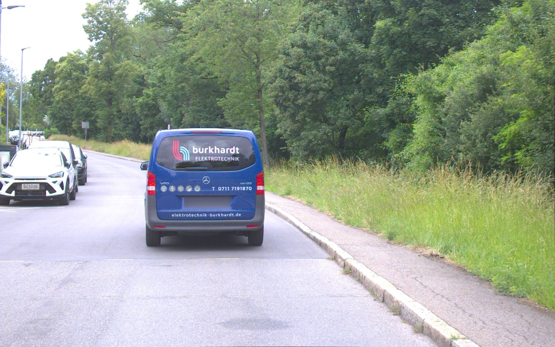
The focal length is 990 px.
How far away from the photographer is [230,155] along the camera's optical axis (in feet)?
47.6

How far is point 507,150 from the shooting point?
21129 mm

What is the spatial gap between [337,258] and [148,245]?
3132 millimetres

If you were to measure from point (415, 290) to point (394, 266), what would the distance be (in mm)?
2136

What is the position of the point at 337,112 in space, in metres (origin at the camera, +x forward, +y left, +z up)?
(40.37, -2.50, 2.32)

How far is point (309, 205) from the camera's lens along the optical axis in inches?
993

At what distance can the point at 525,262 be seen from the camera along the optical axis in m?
13.0

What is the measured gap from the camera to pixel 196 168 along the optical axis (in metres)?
14.5

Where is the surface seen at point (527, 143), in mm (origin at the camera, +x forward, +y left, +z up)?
(20672, -5254, 553)

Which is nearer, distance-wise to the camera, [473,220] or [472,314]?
[472,314]

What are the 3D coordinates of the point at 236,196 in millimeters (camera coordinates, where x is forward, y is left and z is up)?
(14554, 575, -381)

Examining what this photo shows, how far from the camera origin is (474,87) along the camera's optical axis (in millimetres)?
23148

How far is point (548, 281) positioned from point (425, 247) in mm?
4628

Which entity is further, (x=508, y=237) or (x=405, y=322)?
(x=508, y=237)

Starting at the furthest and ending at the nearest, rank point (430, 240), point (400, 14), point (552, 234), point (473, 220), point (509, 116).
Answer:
point (400, 14) > point (509, 116) > point (430, 240) > point (473, 220) > point (552, 234)

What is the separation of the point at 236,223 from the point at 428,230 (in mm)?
3582

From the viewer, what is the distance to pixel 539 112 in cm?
1959

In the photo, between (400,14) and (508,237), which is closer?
(508,237)

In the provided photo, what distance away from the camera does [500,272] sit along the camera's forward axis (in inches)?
479

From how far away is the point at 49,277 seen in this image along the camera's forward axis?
11940 mm

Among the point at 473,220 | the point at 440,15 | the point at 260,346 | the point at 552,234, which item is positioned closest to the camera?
the point at 260,346

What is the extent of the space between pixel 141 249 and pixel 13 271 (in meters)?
2.78

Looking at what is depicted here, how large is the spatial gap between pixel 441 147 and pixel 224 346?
57.1 feet
